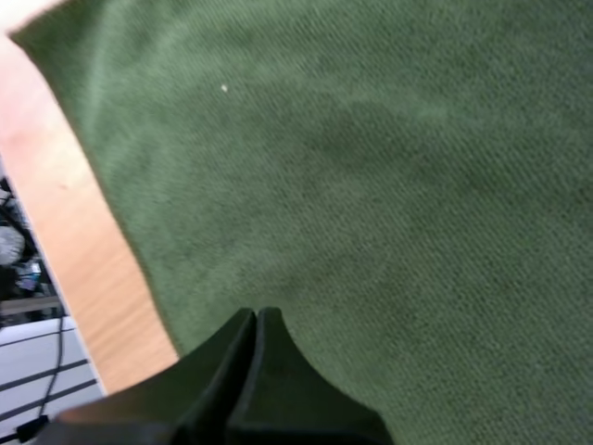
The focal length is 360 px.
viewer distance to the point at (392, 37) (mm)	147
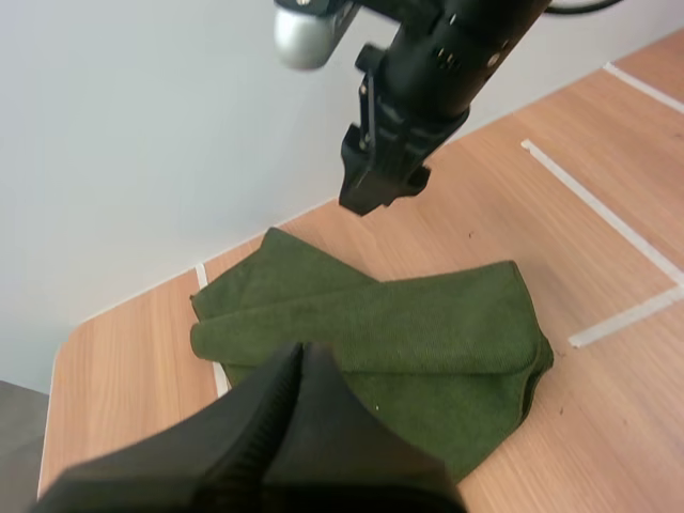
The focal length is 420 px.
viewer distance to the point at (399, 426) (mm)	338
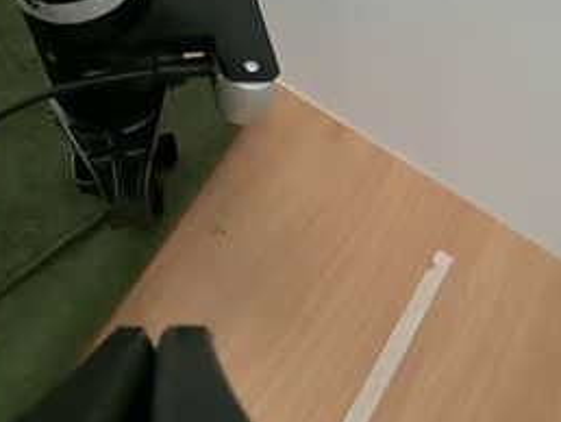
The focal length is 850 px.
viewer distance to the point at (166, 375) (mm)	101
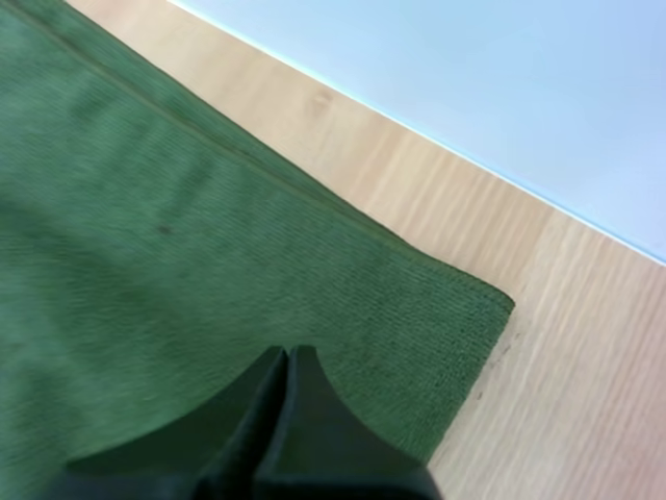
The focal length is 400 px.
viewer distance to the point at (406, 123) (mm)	205
